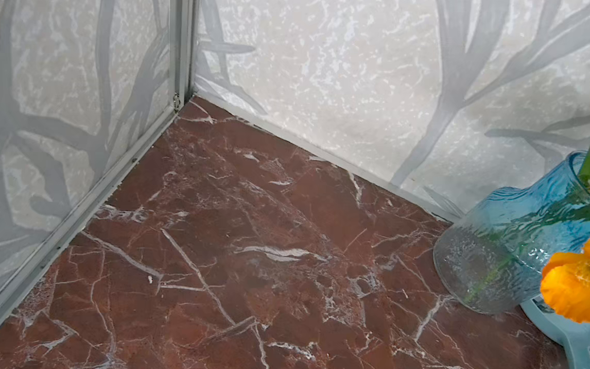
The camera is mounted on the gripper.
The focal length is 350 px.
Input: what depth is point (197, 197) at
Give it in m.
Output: Approximately 0.450 m.
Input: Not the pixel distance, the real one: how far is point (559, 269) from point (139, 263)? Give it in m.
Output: Roughly 0.377 m in a straight line.
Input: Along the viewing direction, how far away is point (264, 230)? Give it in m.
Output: It's 0.453 m away.
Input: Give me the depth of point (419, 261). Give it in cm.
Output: Roughly 50.3 cm.
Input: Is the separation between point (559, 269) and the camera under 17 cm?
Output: nope
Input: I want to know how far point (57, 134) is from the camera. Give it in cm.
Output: Point (57, 134) sits about 36.6 cm away.
